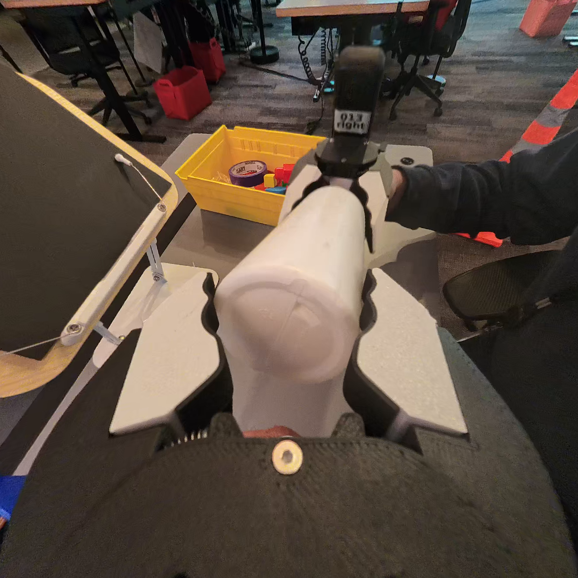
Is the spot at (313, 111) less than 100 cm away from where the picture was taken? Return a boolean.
False
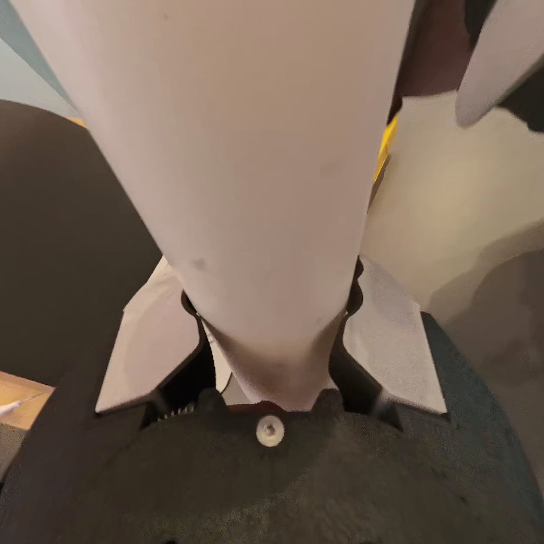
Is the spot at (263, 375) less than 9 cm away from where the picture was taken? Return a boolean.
False
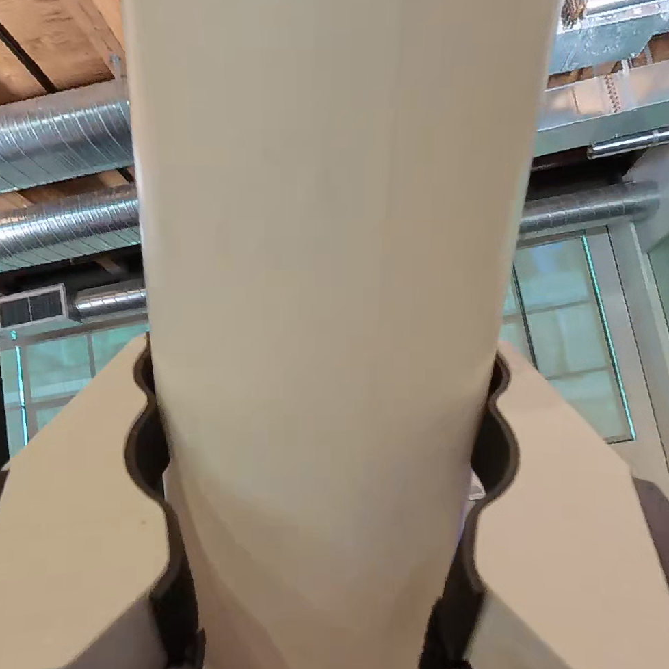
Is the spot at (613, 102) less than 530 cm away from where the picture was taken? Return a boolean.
True
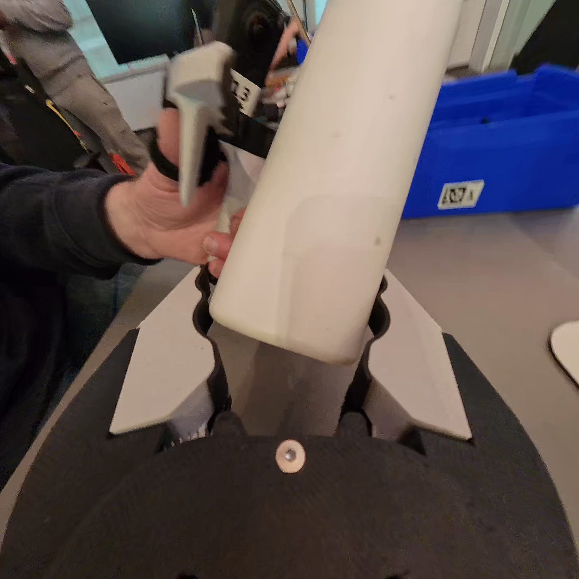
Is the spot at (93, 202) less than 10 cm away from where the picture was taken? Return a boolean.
False
